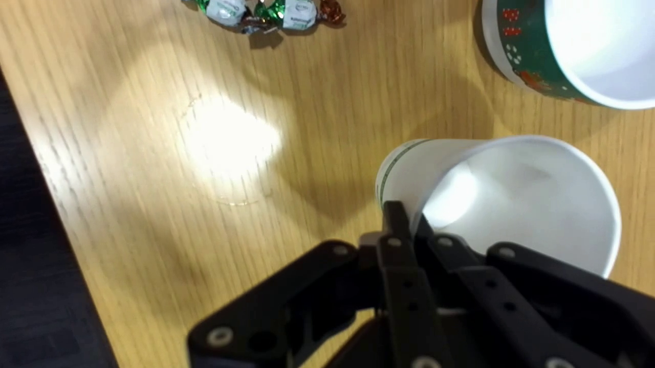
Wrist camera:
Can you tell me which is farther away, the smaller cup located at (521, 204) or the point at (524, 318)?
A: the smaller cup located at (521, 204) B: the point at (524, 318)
A: the smaller cup located at (521, 204)
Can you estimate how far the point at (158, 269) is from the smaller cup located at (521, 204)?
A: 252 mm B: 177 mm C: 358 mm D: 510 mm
A: 252 mm
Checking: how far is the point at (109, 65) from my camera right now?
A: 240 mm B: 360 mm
A: 240 mm
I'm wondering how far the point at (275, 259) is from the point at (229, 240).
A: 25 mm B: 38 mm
B: 38 mm
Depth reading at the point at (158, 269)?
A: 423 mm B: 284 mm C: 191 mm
B: 284 mm
